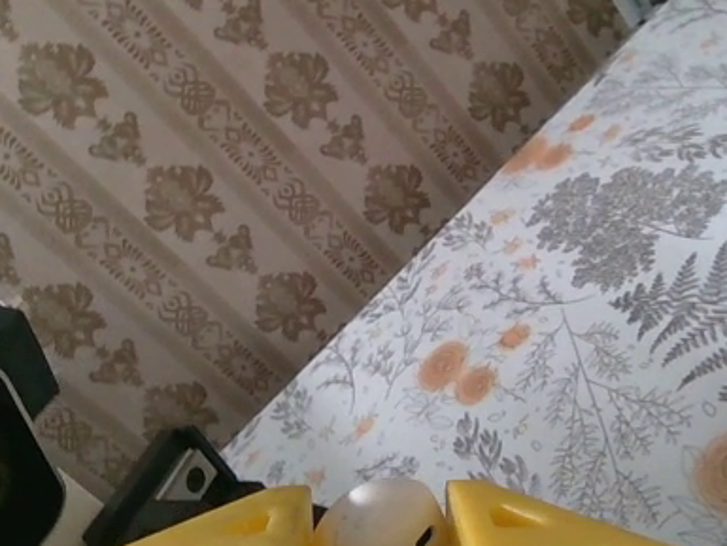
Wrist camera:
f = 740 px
depth from camera for pixel (361, 242) -> 698 millimeters
depth from camera for pixel (265, 342) -> 689 millimeters
depth from camera for pixel (33, 152) -> 586 millimeters
depth from camera for pixel (50, 142) -> 588 millimeters
